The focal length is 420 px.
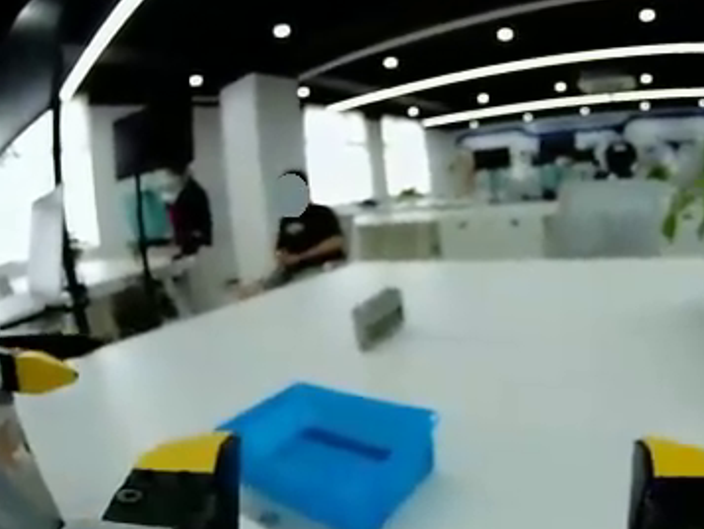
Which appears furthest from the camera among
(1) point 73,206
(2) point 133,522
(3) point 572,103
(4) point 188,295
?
(3) point 572,103

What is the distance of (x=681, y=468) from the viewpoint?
0.09m

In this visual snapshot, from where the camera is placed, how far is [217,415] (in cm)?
48.4

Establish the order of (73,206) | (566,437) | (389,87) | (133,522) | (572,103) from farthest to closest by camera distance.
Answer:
(389,87) > (572,103) > (73,206) > (566,437) > (133,522)

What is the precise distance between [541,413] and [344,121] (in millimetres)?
5323

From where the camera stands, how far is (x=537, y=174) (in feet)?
15.39

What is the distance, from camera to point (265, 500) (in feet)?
1.05

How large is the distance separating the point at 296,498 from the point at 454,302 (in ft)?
1.97

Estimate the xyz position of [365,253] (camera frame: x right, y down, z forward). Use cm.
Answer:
(12.1, -9.4, 370.2)

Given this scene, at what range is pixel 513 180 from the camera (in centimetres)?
488.7

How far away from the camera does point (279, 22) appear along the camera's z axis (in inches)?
128.74

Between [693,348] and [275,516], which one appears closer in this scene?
[275,516]

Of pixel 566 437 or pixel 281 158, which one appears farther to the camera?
pixel 281 158

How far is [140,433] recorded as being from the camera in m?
0.44

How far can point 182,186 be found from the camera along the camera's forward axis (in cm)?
256.1

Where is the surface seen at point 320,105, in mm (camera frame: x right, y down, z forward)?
(-453, -2001, 5088)

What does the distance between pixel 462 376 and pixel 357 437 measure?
0.591 ft

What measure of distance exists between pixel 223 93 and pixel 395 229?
2.44 metres

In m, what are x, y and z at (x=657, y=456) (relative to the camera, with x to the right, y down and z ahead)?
(0.096, 0.067, 0.101)

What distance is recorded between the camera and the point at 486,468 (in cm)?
31.9

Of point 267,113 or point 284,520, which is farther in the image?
point 267,113

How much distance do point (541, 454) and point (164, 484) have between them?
0.32 metres

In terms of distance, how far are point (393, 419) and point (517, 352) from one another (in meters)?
0.27
